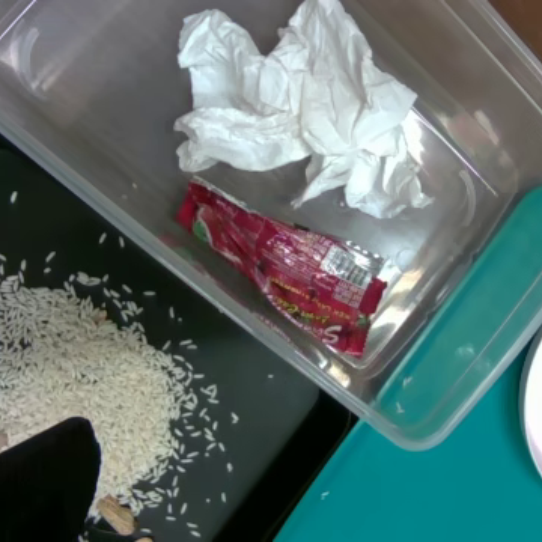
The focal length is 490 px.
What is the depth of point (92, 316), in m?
0.291
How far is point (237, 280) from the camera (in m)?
0.289
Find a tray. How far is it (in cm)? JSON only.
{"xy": [461, 491], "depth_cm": 35.5}
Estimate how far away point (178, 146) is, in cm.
29.3
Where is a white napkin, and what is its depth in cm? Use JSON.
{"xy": [294, 104], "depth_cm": 26.2}
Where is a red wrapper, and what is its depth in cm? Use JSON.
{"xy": [310, 271], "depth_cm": 30.4}
